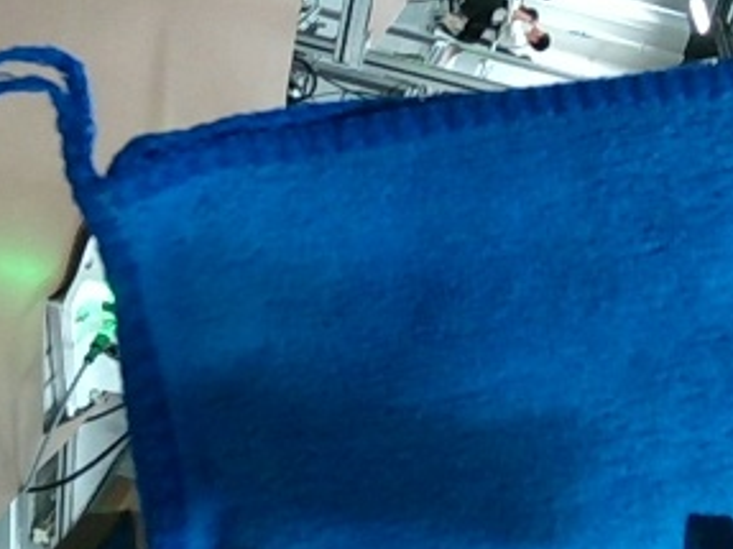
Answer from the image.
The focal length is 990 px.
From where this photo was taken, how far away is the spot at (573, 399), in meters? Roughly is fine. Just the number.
0.16

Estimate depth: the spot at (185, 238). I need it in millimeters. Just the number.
142

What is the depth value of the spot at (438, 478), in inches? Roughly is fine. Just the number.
6

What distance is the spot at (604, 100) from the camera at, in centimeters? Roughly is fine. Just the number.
15

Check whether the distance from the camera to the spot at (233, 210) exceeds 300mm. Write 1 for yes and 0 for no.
0

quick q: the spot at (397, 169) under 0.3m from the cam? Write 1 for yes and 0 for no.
1

